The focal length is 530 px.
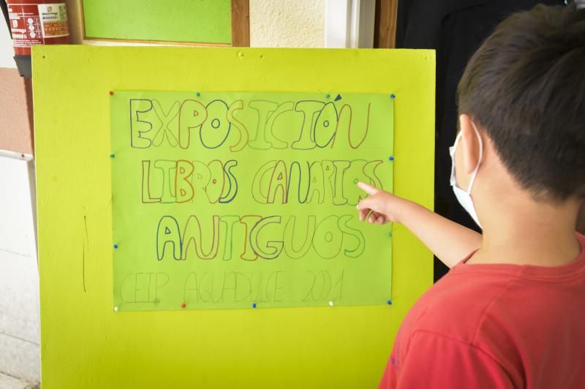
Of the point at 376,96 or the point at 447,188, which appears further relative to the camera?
the point at 447,188

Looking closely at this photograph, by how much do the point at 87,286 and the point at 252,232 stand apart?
1.39 ft

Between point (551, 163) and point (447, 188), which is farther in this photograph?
point (447, 188)

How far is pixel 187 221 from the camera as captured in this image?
1.29 meters

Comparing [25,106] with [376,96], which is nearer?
[376,96]

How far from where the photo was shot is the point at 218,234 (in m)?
1.30

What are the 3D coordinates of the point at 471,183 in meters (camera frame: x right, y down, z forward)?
(0.25, -0.02, 0.75)

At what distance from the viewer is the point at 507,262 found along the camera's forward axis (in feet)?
2.24

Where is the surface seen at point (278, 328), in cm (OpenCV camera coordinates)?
(-4, 34, 133)

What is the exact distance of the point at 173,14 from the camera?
1.54 meters

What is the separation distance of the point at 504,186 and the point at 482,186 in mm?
35

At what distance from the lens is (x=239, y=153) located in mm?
1285

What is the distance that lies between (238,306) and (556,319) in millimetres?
826

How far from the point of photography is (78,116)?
4.11 ft

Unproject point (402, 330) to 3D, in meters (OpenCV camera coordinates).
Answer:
(0.16, 0.20, 0.76)

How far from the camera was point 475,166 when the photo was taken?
2.37 ft

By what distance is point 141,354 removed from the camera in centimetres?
131

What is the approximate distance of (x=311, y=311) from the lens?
1.34 meters

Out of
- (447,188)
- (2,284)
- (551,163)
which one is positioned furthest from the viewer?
(2,284)

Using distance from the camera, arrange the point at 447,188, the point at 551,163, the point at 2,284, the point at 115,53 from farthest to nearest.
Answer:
1. the point at 2,284
2. the point at 447,188
3. the point at 115,53
4. the point at 551,163

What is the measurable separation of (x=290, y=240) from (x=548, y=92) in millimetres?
801

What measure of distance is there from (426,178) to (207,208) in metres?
0.56

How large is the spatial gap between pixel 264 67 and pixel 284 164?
239 mm
